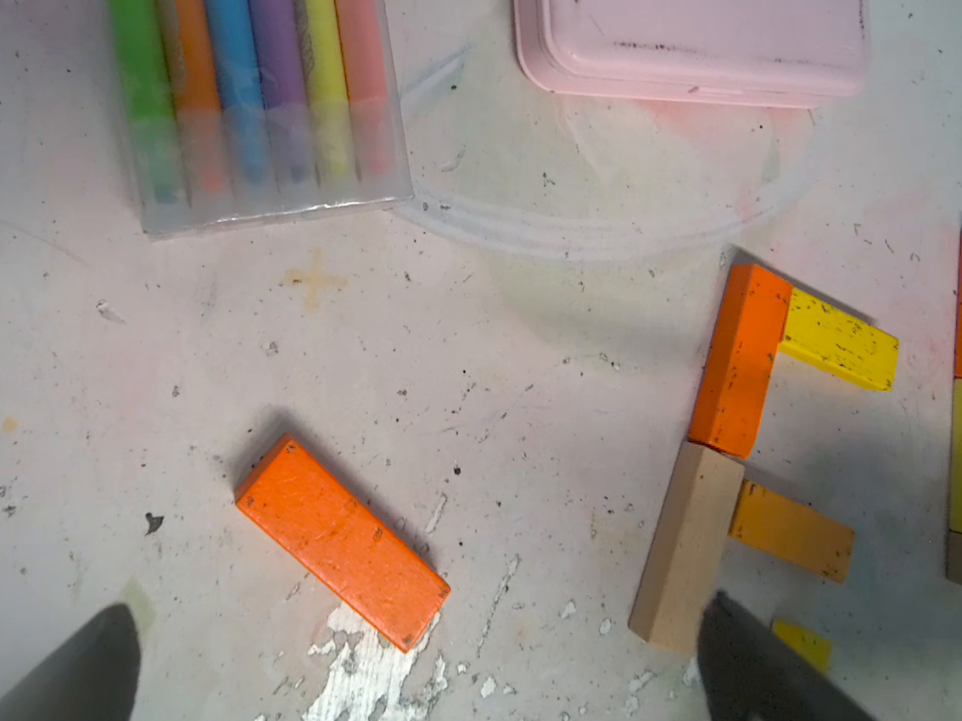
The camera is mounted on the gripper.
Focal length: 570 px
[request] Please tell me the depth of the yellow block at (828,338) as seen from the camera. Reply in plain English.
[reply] Roughly 303 mm.
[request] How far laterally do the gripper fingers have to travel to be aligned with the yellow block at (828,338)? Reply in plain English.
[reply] 219 mm to the right, roughly.
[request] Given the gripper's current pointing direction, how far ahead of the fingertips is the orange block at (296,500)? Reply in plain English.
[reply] 89 mm forward.
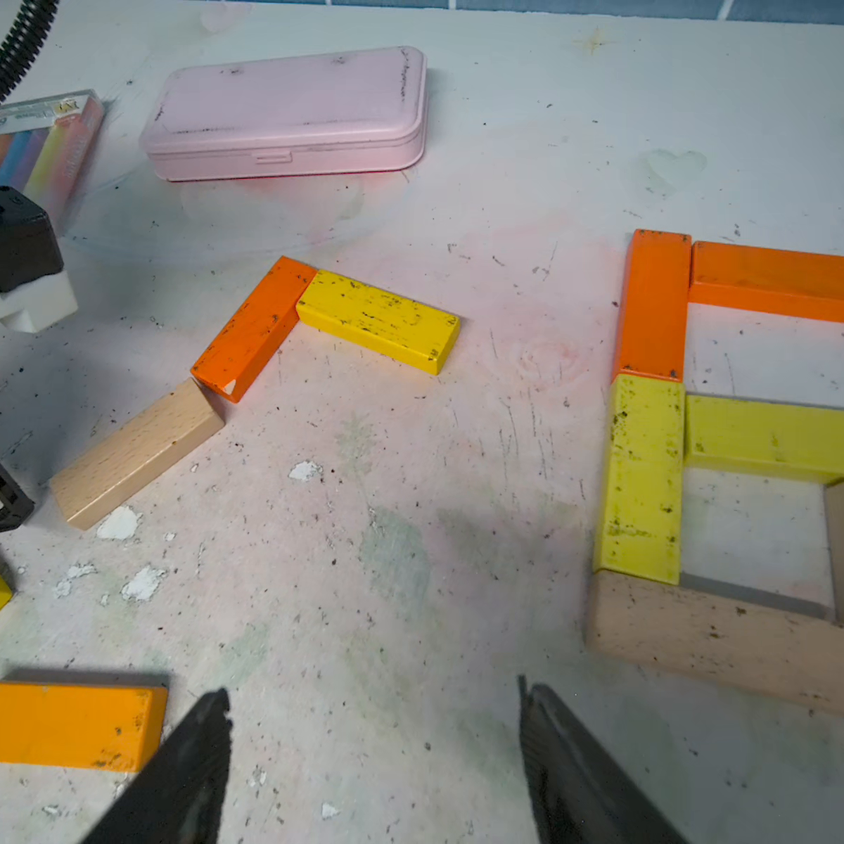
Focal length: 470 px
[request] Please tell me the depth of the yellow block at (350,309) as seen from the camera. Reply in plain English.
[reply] Roughly 268 mm.
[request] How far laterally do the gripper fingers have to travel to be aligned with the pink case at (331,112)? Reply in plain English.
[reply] 25 mm to the left, roughly.
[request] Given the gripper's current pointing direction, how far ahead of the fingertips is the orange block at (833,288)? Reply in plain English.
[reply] 176 mm forward.
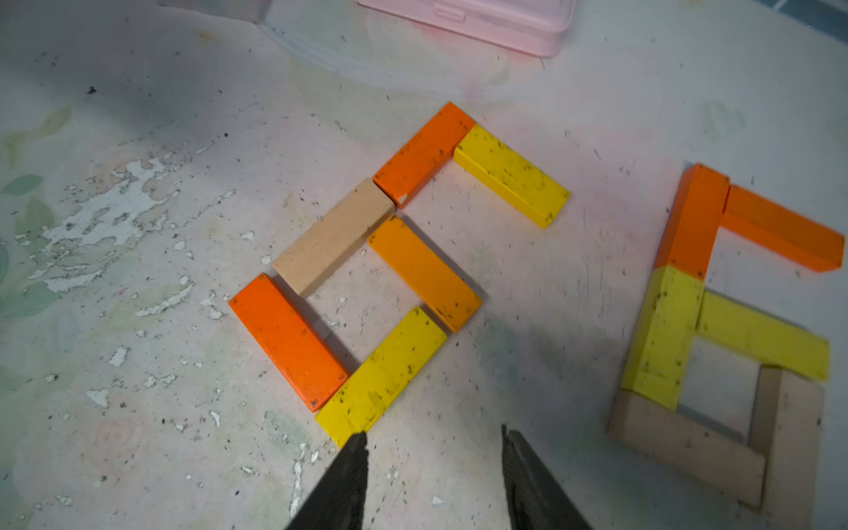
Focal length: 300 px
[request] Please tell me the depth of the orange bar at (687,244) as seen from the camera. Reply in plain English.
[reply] Roughly 219 mm.
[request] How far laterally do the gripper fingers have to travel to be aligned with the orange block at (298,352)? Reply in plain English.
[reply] 85 mm to the left, roughly.
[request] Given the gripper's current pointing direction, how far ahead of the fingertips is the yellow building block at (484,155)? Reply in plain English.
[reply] 182 mm forward.
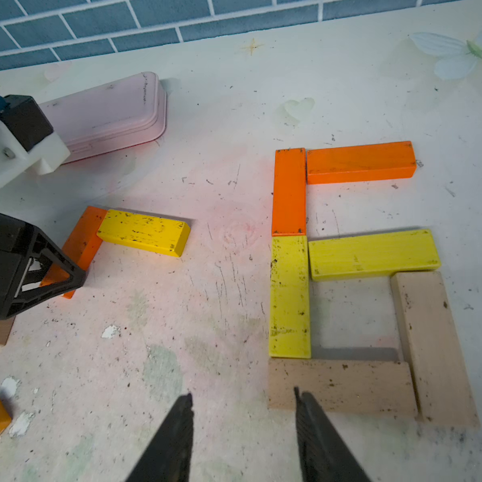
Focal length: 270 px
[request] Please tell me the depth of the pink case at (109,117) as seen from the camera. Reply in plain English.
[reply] Roughly 316 mm.
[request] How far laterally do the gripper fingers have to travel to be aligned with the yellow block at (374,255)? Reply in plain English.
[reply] 102 mm to the right, roughly.
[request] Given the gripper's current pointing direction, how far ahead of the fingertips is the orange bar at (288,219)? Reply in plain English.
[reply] 157 mm forward.
